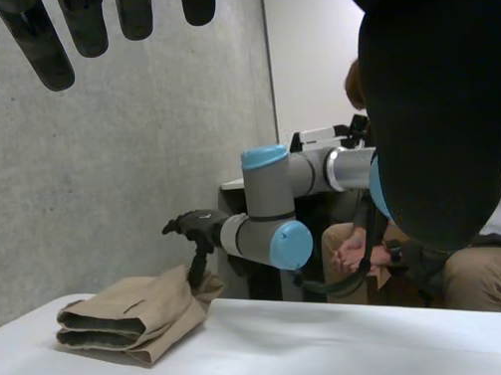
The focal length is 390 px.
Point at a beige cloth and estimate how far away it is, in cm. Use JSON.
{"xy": [143, 313], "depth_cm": 56.2}
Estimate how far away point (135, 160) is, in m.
1.250
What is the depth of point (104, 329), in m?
0.574
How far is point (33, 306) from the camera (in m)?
0.856
